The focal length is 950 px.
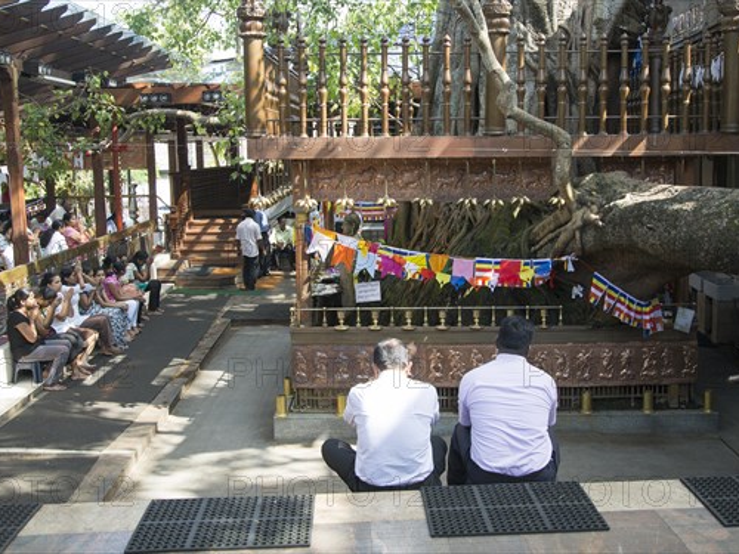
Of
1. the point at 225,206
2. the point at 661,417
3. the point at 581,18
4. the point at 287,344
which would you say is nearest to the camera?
the point at 661,417

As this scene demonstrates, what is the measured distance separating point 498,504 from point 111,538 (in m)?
2.11

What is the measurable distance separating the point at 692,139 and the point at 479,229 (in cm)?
291

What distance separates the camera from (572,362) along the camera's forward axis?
1020 cm

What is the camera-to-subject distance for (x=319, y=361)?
10.3 metres

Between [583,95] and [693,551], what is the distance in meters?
6.03

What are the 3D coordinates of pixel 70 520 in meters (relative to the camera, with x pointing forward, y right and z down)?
(5.26, -1.66, 1.35)

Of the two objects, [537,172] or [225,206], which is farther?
[225,206]

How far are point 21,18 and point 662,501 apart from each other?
1142 centimetres

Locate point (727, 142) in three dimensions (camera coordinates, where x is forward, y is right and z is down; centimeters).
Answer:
(987, 374, -140)

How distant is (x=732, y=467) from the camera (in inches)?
354

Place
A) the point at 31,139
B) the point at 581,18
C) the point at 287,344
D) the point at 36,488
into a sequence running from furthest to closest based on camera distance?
the point at 31,139
the point at 287,344
the point at 581,18
the point at 36,488

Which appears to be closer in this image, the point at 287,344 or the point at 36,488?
the point at 36,488

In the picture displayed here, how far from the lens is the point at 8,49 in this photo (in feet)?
47.9

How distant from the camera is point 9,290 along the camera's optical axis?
12.0 m

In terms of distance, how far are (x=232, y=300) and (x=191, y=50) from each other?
25.2 feet

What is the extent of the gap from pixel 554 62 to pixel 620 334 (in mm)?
3766

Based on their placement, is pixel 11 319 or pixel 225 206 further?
pixel 225 206

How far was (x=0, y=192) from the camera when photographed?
2381 cm

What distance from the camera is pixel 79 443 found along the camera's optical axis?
9454 mm

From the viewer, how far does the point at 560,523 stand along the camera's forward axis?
16.5 ft

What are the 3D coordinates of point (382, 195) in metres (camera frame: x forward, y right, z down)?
(10.12, 0.13, -0.87)

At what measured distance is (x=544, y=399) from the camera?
5419mm
